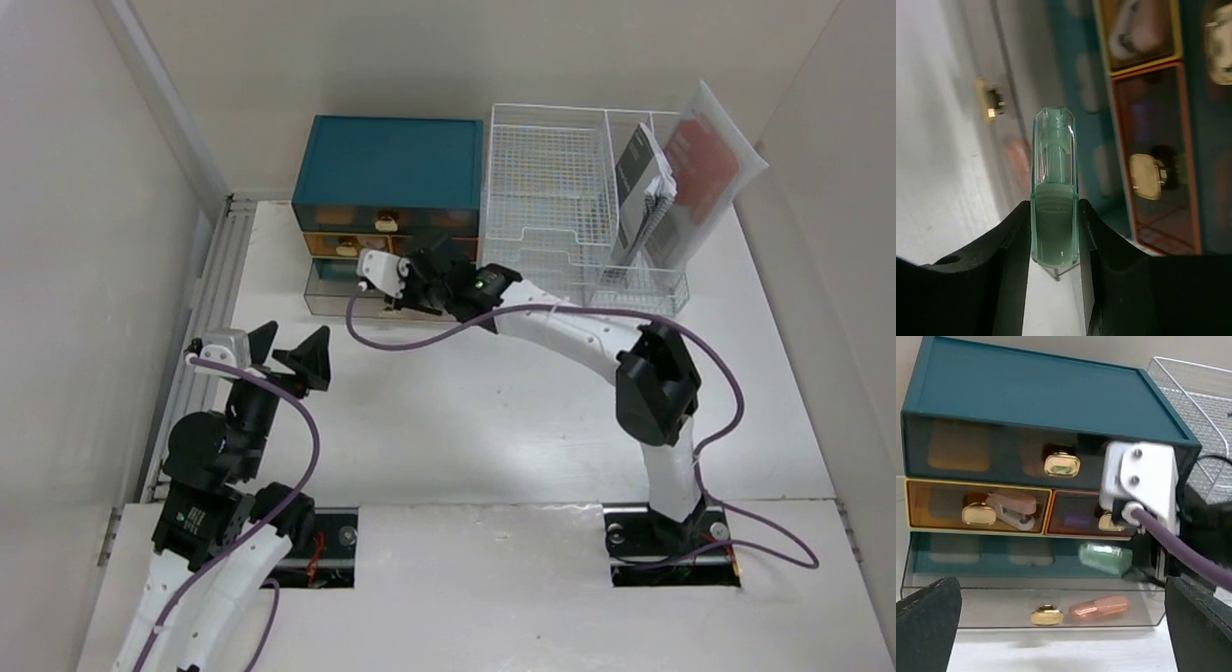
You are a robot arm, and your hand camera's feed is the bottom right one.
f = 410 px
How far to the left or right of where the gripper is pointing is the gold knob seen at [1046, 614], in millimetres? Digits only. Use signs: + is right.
-28
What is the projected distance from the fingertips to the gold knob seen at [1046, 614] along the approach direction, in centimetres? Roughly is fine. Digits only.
15
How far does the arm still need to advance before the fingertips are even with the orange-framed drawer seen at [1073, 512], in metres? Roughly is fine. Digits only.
0.26
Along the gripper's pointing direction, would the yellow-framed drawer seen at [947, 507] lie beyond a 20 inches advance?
No
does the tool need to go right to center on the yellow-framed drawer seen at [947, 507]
No
